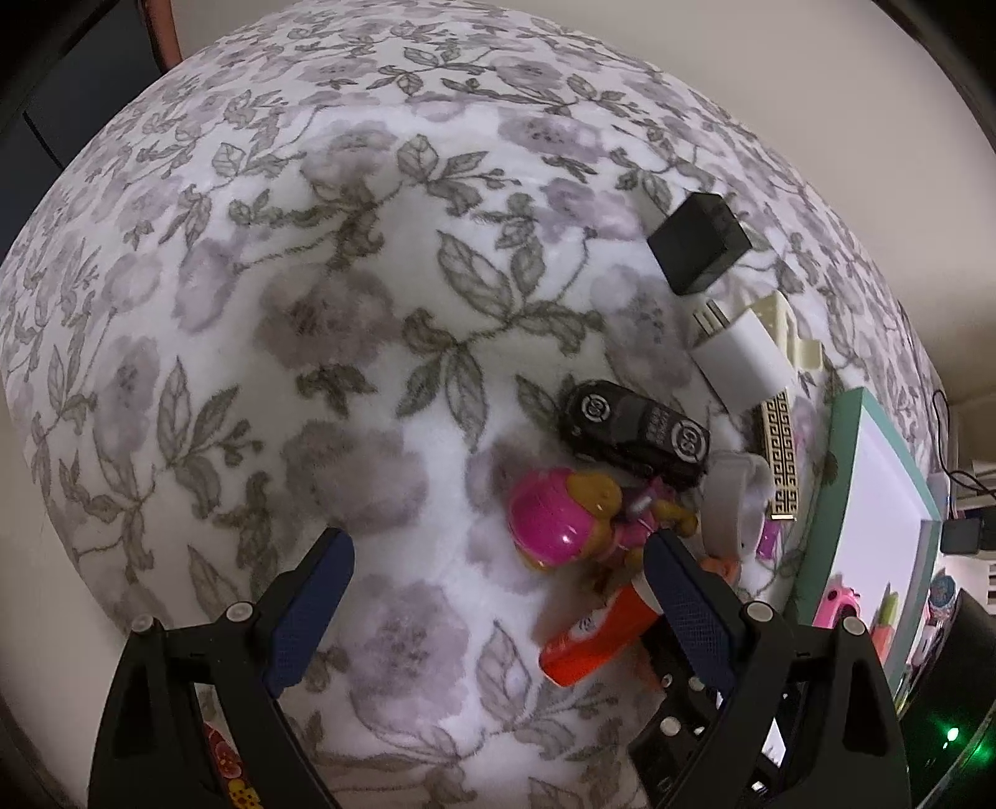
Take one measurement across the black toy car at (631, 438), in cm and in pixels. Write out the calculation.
Real size ≈ 3.3 cm
Endpoints: (621, 468), (647, 396)
Apparent size = √((647 - 621)² + (468 - 396)²) = 77 px
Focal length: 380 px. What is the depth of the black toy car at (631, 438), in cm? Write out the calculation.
Depth = focal length · real size / apparent size = 380 · 3.3 / 77 = 16.3 cm
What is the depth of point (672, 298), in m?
0.193
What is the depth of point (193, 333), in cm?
14.7
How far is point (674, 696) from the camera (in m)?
0.102
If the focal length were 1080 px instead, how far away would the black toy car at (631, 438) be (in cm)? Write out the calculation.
Depth = focal length · real size / apparent size = 1080 · 3.3 / 77 = 46.3 cm
